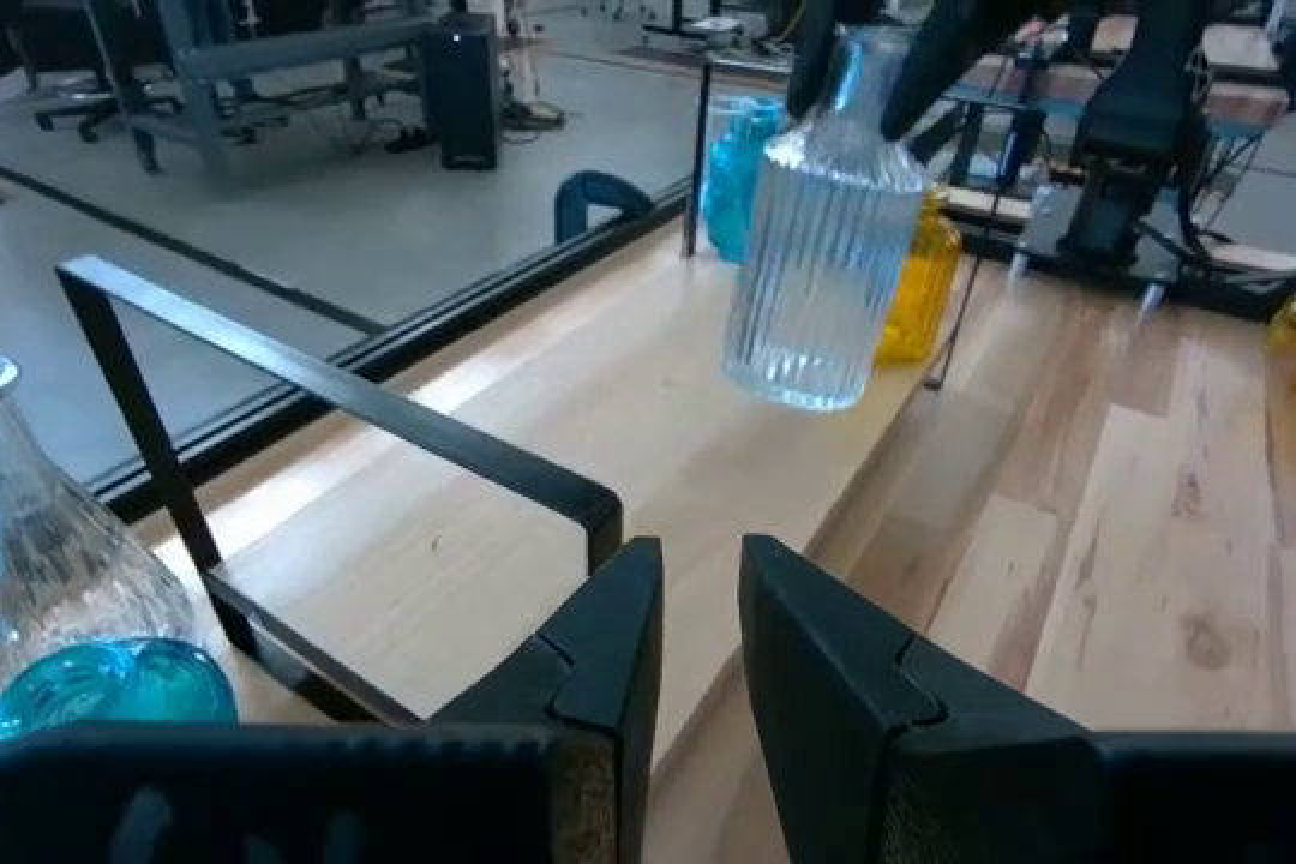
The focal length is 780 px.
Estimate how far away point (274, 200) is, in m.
3.24
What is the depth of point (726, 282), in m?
0.55
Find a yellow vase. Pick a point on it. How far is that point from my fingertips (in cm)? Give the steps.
Where the fingertips would meet: at (710, 574), depth ~ 11.0 cm
Yellow vase: at (918, 303), depth ~ 44.8 cm
Ahead = object depth - fingertip depth = 44.8 - 11.0 = 33.8 cm
Right of the fingertips ~ 15.1 cm
Down from the fingertips ~ -9.7 cm
Total distance = sqrt(ahead**2 + right**2 + down**2) = sqrt(33.8**2 + 15.1**2 + (-9.7)**2) = 38.3 cm
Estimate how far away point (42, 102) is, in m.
4.15
